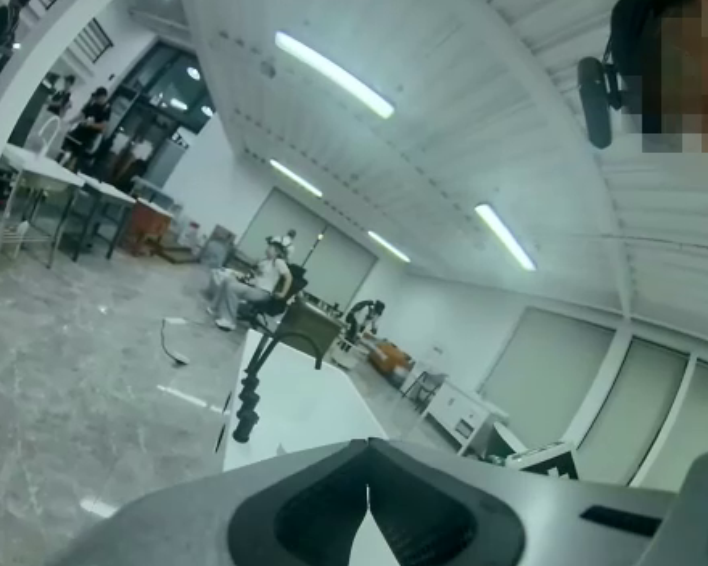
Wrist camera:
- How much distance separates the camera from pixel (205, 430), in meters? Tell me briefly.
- It's about 1.08 m away.
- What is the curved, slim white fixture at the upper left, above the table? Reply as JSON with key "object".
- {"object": "faucet"}
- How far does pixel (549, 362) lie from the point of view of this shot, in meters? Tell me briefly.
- Roughly 2.88 m from the viewpoint.
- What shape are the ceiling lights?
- They are long, narrow rectangles.
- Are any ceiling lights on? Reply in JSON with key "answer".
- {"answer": "yes"}
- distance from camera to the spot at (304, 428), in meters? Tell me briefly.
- Roughly 1.40 m from the viewpoint.
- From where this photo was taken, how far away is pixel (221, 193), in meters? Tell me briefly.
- Around 5.28 m.
